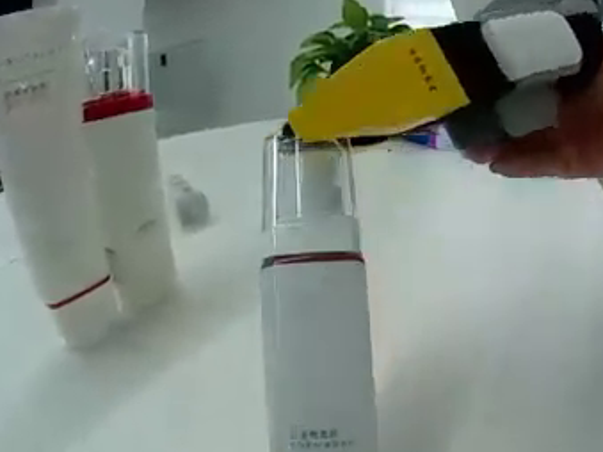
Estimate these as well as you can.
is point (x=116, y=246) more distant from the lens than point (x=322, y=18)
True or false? false
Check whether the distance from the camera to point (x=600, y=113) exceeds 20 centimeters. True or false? false
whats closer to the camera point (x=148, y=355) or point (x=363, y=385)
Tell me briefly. Point (x=363, y=385) sits closer.
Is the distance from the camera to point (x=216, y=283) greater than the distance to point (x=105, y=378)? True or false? true
